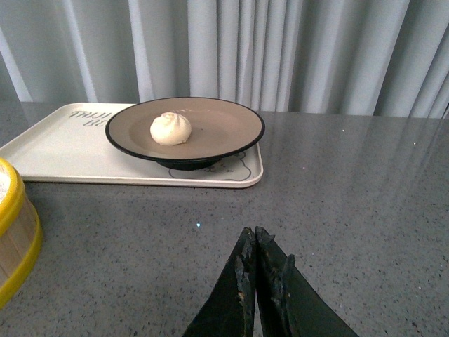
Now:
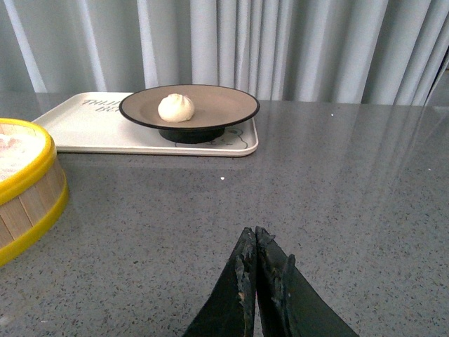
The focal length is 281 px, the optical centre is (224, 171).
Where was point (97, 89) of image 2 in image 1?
[87, 97]
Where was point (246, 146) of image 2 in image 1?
[249, 174]
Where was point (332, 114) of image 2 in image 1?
[343, 130]
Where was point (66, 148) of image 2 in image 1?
[44, 178]
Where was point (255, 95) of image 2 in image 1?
[259, 107]
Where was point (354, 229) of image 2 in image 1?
[380, 295]
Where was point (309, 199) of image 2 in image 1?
[324, 250]
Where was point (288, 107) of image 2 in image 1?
[295, 121]
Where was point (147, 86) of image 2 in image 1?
[141, 96]
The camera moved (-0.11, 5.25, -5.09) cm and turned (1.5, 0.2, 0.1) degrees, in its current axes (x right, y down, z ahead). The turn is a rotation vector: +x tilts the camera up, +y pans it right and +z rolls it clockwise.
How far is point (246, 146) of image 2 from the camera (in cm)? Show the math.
Match in image 1: (249, 174)
Lens distortion: small
With the camera's turn undone = (249, 174) rotated by (-1.5, -0.2, -0.1) degrees = (248, 181)
Disparity in y = 181 - 146 = 35 px
Pixels from centre = 181 - 171 = 10 px
Depth = (focal length * move down - pixels from centre * move ahead) / disparity = (281 * 5.25 - 10 * (-5.09)) / 35 = (1475.25 - (-50.9)) / 35 = 1526.15 / 35 = 43.6 cm
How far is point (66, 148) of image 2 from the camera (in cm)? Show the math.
Match in image 1: (44, 178)
Lens distortion: small
With the camera's turn undone = (44, 178) rotated by (-1.5, -0.2, -0.1) degrees = (42, 186)
Disparity in y = 186 - 148 = 38 px
Pixels from centre = 186 - 171 = 15 px
Depth = (focal length * move down - pixels from centre * move ahead) / disparity = (281 * 5.25 - 15 * (-5.09)) / 38 = (1475.25 - (-76.35)) / 38 = 1551.6 / 38 = 40.8 cm
